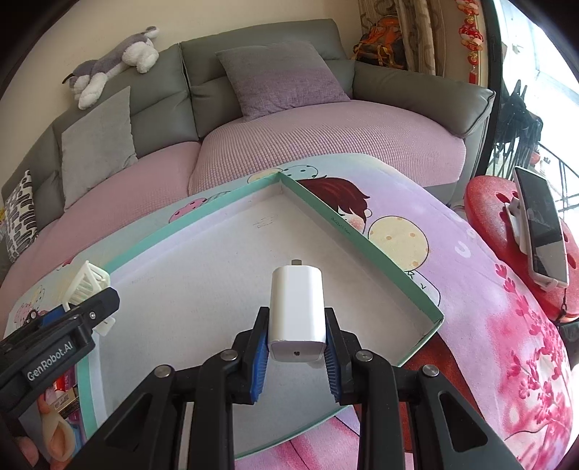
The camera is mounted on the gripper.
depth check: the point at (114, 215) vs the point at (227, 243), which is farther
the point at (114, 215)

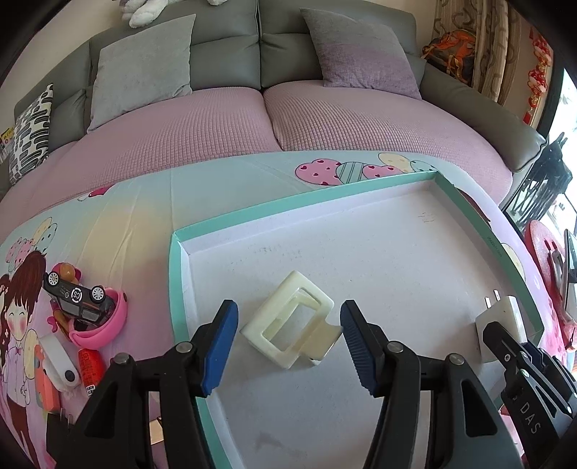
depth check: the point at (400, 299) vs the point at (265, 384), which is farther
the point at (400, 299)

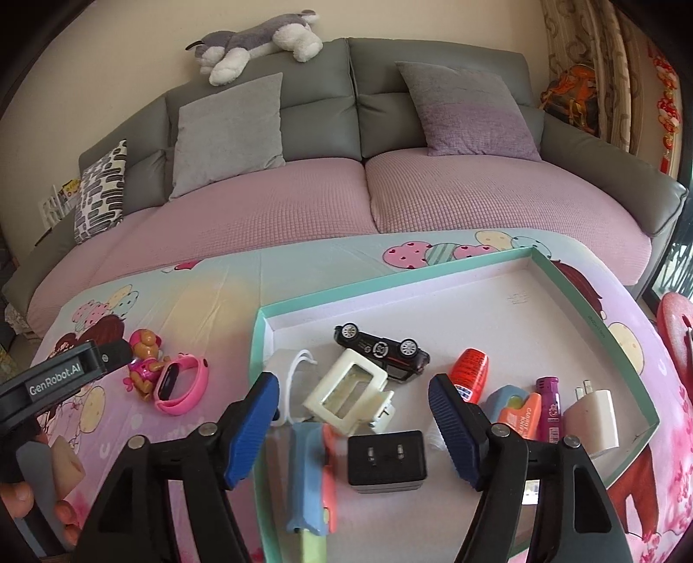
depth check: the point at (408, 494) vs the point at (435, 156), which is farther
the point at (435, 156)

